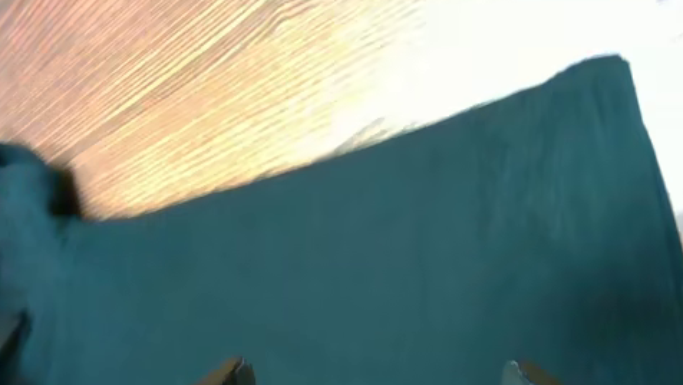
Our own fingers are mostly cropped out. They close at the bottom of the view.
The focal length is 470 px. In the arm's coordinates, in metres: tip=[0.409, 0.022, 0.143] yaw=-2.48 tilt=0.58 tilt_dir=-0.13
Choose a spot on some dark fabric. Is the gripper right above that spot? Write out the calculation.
Dark fabric: pixel (464, 249)
Spot straight below the gripper: (504, 275)
Offset right in the picture ≈ -0.021 m
Offset up in the picture ≈ 0.012 m
Picture right, in the arm's axes = (cos(yaw), sin(yaw)) = (cos(-2.48), sin(-2.48)) = (-0.789, -0.614)
Picture up, in the arm's axes = (-sin(yaw), cos(yaw)) = (0.614, -0.789)
Move = offset right × picture right + offset up × picture up = -0.021 × (-0.789, -0.614) + 0.012 × (0.614, -0.789) = (0.024, 0.003) m
Target = tip + move = (0.409, 0.022) + (0.024, 0.003) = (0.433, 0.025) m
Distance to move = √(0.024² + 0.003²) = 0.024 m
Lined up (within 0.02 m)? 0.024 ≥ 0.02, so no
